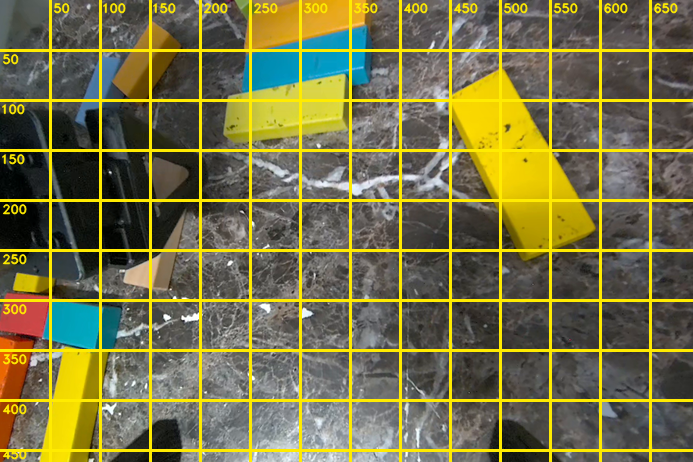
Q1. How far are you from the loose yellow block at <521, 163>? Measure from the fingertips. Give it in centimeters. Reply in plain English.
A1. Approximately 14.4 centimetres.

